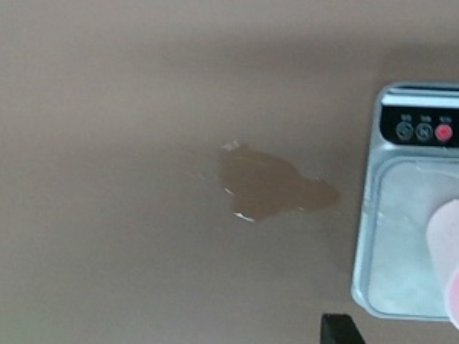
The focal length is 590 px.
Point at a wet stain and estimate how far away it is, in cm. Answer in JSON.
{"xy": [267, 187], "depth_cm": 49.3}
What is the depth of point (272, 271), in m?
0.519
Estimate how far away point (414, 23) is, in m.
0.438
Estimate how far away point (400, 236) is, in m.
0.458
